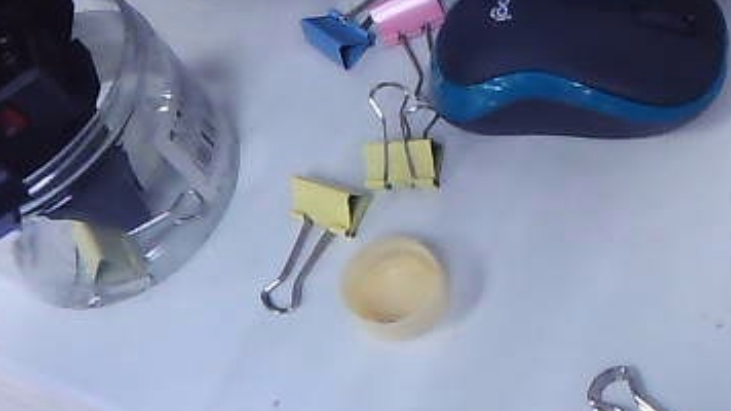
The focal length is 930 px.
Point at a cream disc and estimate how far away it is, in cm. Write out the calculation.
Location: (395, 282)
Edge pixels: (352, 309), (444, 263)
Span in pixels = √((444 − 352)² + (309 − 263)²) = 103 px
True span ≈ 3.3 cm
Distance = focal length × true span / span in pixels = 930 × 3.3 / 103 = 29.8 cm
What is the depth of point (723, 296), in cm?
27.0
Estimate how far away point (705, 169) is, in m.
0.291
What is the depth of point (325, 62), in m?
0.364
